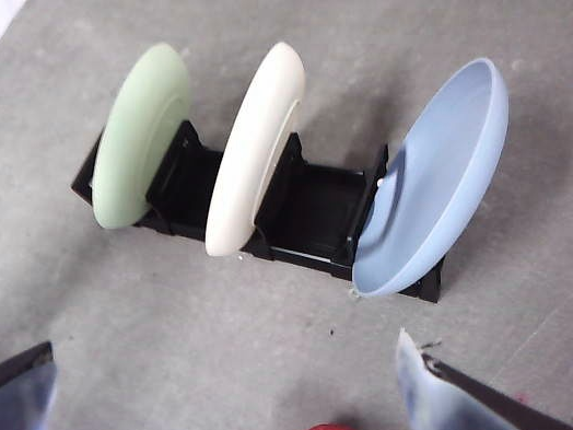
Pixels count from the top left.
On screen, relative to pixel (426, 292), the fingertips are lower.
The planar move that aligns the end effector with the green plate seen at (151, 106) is 7 centimeters left and 4 centimeters up.
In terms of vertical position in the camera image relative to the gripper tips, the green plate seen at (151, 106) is further up.
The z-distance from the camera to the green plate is 46 centimeters.
